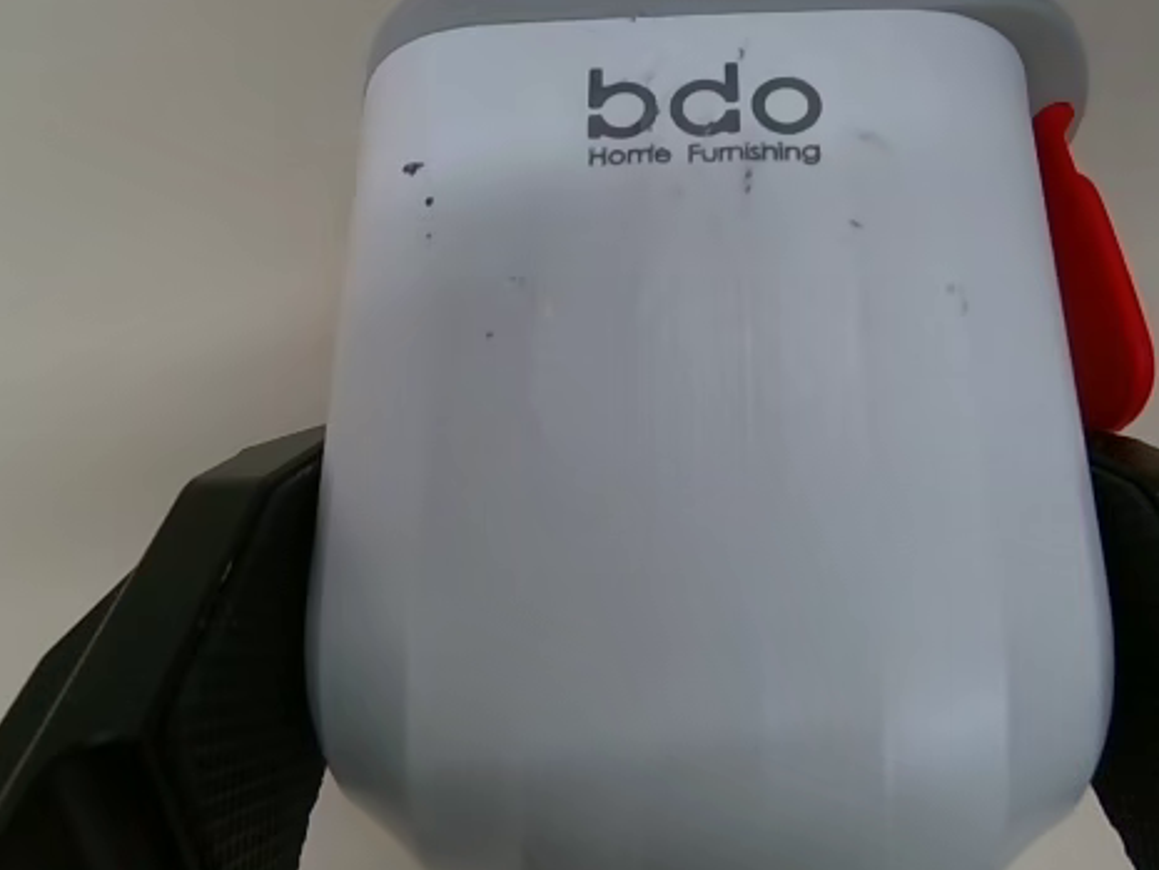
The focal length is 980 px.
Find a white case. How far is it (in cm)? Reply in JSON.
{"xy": [709, 634], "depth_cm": 6.7}
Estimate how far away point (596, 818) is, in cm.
6.6
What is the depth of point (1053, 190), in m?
0.087
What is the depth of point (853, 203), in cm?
7.6
